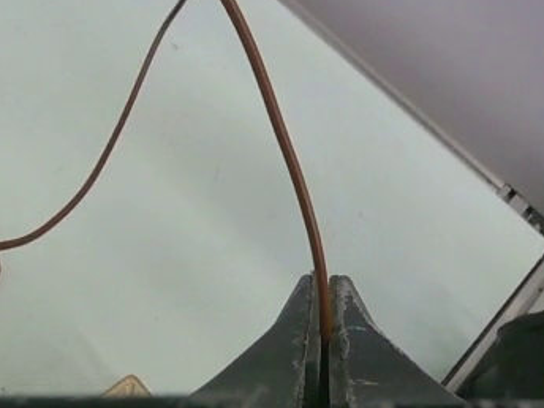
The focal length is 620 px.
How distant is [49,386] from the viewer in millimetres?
493

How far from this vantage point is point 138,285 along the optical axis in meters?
0.558

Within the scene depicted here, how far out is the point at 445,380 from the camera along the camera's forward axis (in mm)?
575

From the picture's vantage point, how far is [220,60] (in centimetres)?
74.0

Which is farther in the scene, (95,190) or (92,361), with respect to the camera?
(95,190)

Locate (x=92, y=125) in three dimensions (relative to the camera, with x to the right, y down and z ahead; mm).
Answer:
(-179, -78, 642)

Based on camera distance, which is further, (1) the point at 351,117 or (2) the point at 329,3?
(2) the point at 329,3

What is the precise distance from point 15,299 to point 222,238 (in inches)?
7.33

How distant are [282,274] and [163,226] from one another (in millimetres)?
121

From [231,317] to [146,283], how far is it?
8.1 centimetres

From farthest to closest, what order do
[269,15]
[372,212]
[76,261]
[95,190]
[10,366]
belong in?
[269,15] > [372,212] > [95,190] > [76,261] > [10,366]

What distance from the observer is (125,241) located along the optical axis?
0.579m

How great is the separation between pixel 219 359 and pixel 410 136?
14.58 inches

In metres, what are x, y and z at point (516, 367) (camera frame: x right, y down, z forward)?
(0.192, 0.129, 0.466)

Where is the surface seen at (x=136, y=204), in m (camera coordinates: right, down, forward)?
(-0.127, 0.001, 0.602)

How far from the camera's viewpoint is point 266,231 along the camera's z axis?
62.1 cm

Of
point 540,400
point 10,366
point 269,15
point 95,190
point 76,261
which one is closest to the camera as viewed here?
point 540,400

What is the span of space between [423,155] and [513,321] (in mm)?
293

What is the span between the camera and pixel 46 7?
0.717 meters

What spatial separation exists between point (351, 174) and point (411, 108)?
168 mm

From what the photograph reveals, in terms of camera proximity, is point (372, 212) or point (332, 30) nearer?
point (372, 212)

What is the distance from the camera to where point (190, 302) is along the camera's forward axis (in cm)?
55.9

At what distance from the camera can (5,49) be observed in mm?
669
